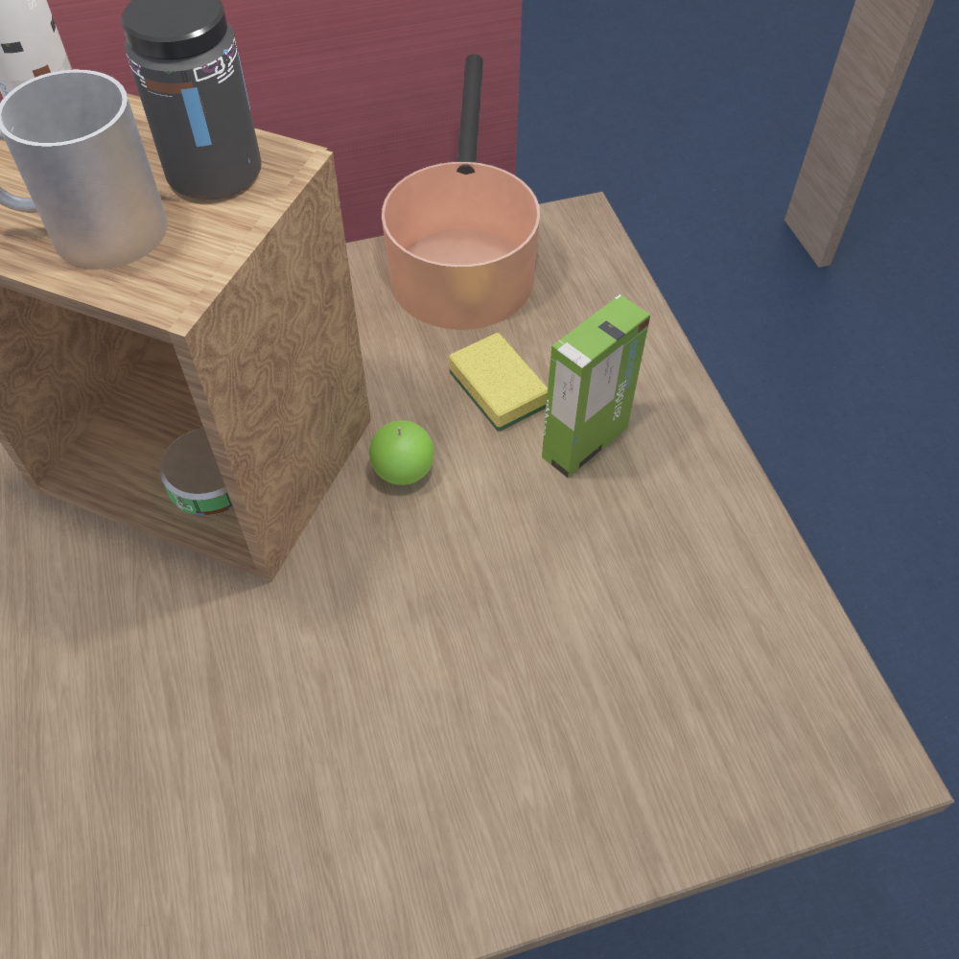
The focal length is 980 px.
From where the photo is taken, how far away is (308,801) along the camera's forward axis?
2.578 ft

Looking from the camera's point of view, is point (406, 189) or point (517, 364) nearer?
point (517, 364)

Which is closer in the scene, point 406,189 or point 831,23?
point 406,189

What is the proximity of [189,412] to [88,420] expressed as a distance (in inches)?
3.92

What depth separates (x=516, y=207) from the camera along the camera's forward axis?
43.77 inches

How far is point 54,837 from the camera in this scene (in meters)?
0.77

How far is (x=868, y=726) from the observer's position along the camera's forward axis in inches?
32.37

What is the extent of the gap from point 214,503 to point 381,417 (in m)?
0.20

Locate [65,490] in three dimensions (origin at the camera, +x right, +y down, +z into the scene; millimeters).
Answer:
(-398, 11, 943)

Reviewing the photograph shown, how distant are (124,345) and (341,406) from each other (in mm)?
257

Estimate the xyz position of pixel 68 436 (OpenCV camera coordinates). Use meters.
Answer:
(-0.405, -0.042, 0.967)

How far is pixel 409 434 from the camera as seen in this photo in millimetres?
927

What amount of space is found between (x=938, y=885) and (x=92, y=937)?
1320 millimetres

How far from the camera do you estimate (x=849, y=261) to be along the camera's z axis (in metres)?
2.34

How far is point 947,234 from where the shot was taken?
2.40 metres

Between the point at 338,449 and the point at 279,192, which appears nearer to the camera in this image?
the point at 279,192

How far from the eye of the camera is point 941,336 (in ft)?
7.22
